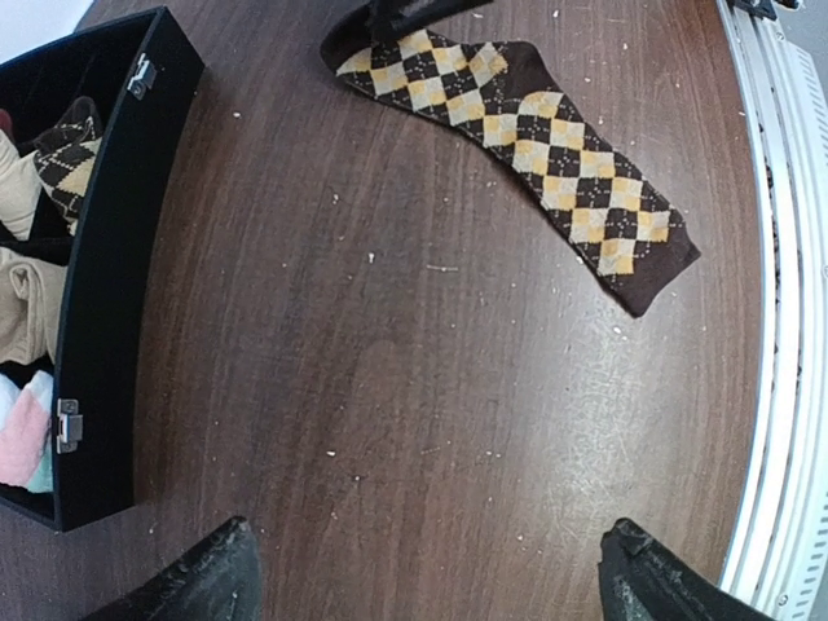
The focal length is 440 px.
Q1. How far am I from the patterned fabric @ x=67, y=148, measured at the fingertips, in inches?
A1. 11.6

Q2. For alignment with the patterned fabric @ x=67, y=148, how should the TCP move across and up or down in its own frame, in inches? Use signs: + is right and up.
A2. [-8.9, 4.2]

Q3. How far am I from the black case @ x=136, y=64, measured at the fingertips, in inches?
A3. 12.4

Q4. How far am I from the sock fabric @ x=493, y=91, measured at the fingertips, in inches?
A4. 11.2

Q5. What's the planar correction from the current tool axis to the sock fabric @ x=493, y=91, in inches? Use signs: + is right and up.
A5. [1.7, 4.8]

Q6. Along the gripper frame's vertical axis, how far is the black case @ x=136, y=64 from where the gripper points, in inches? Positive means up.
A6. 6.2

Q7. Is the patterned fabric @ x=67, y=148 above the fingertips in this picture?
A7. yes

